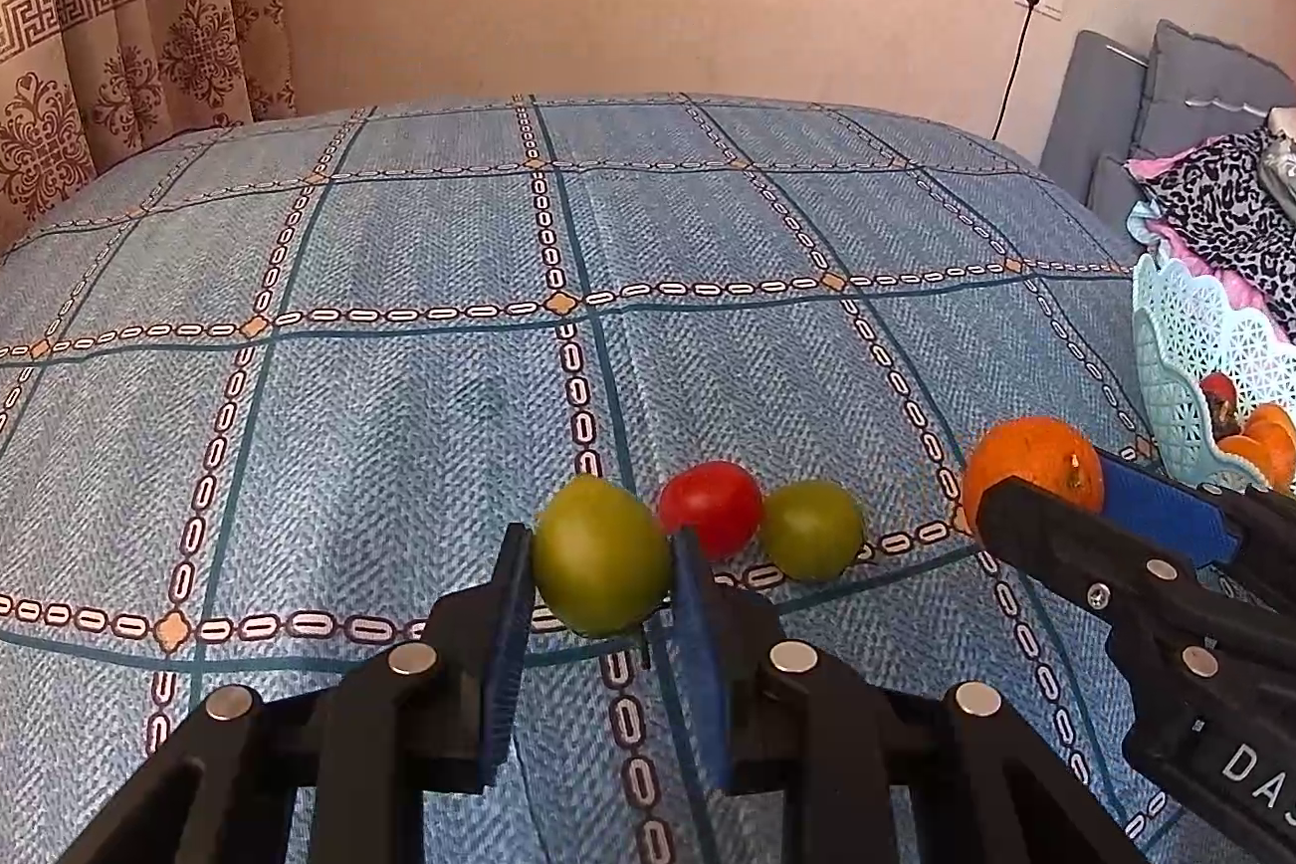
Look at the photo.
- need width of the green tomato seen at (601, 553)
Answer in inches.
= 1.1
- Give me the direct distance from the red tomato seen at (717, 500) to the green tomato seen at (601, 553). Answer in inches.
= 2.2
